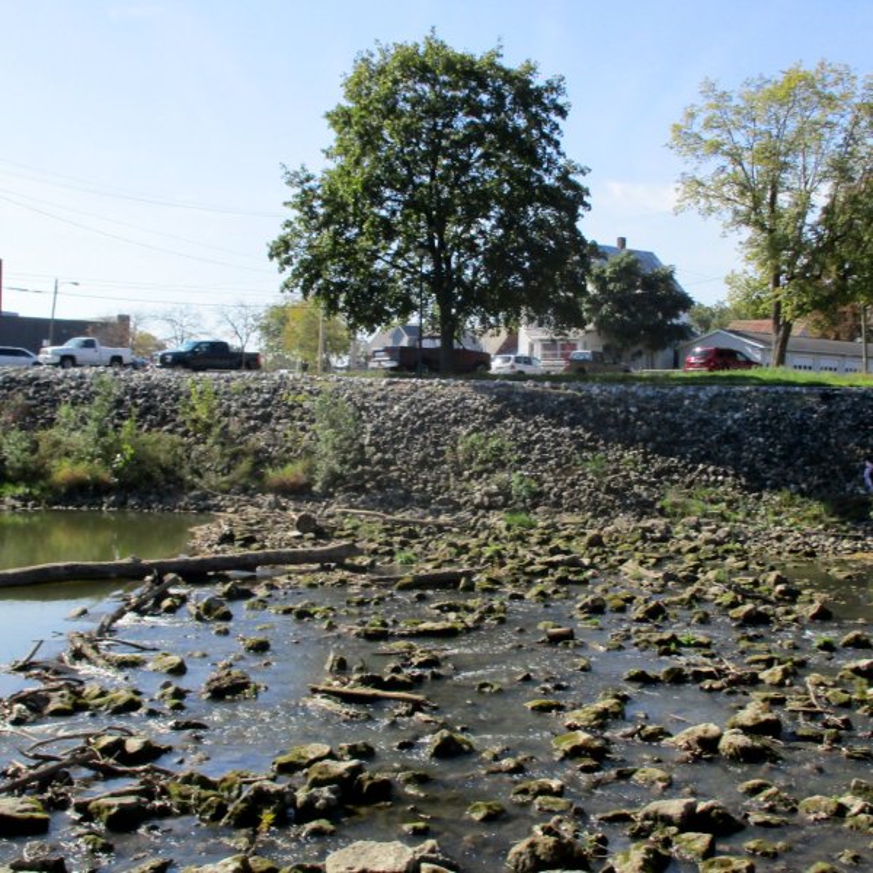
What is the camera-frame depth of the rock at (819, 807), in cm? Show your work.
Edge pixels: (798, 807), (845, 807)
Physical size parallel to the image plane ≈ 38.3 cm
Size in pixels = 845 − 798 = 47 px
Focal length ≈ 1080 px
Distance from the camera = focal length × physical size ÷ size in pixels = 1080 × 38.3 ÷ 47 = 880.1 cm
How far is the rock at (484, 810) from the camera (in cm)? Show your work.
Edge pixels: (466, 812), (506, 810)
Physical size parallel to the image plane ≈ 31.6 cm
Size in pixels = √((506 − 466)² + (812 − 810)²) = 40 px
Distance from the camera = focal length × physical size ÷ size in pixels = 1080 × 31.6 ÷ 40 = 853.2 cm
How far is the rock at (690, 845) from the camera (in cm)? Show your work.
Edge pixels: (671, 847), (715, 847)
Physical size parallel to the image plane ≈ 32.6 cm
Size in pixels = 715 − 671 = 44 px
Distance from the camera = focal length × physical size ÷ size in pixels = 1080 × 32.6 ÷ 44 = 800.2 cm
